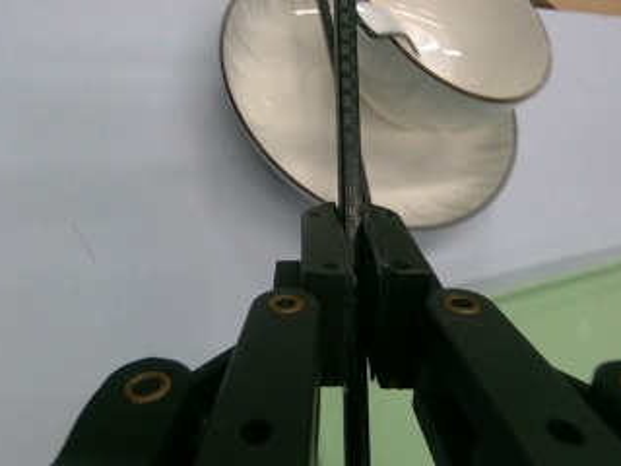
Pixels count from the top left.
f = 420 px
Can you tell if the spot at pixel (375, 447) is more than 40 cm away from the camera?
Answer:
No
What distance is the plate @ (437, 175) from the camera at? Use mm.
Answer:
256 mm
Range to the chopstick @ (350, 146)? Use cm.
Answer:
9.7 cm
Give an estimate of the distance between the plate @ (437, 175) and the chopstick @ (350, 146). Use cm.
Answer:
17.3 cm
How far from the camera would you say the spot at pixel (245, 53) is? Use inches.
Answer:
9.1 in
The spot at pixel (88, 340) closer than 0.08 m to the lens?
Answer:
No
